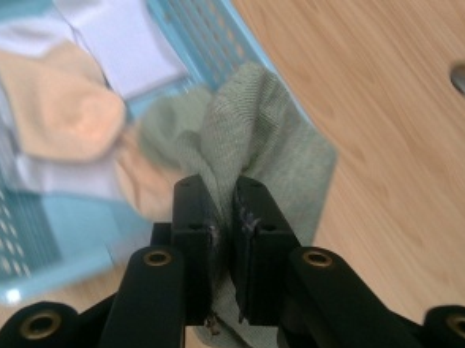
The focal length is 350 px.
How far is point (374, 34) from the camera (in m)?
0.368
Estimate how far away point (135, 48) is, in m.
0.318
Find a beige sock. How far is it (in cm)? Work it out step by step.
Pixel: (68, 111)
Opposite edges: (11, 107), (123, 101)
Size in pixels = √((123 - 11)² + (107 - 101)²) = 112 px
Physical size ≈ 8.5 cm
Depth = focal length · physical size / size in pixels = 350 · 8.5 / 112 = 26.6 cm
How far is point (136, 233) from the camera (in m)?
0.251
